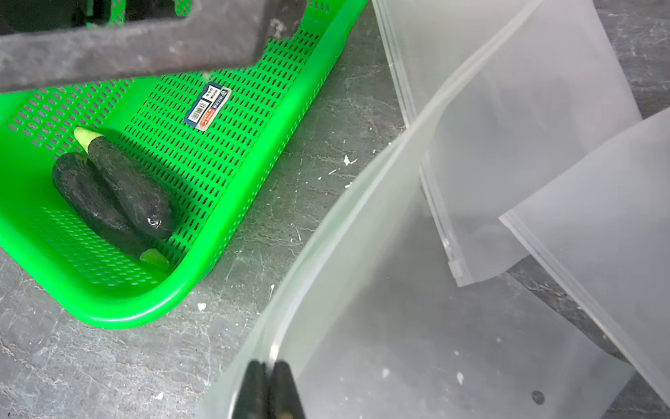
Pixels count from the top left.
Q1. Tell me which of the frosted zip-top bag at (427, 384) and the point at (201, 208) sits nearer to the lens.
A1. the frosted zip-top bag at (427, 384)

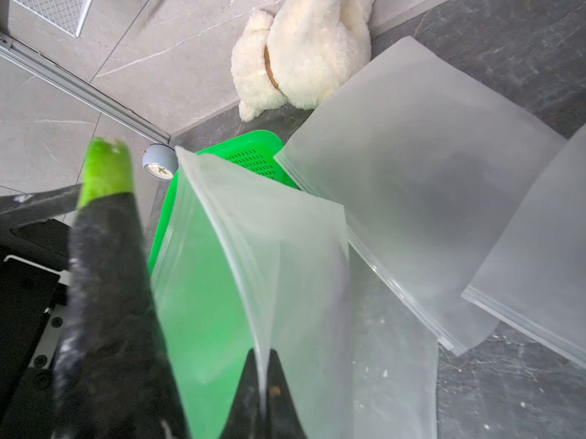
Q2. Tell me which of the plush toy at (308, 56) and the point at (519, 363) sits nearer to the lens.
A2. the point at (519, 363)

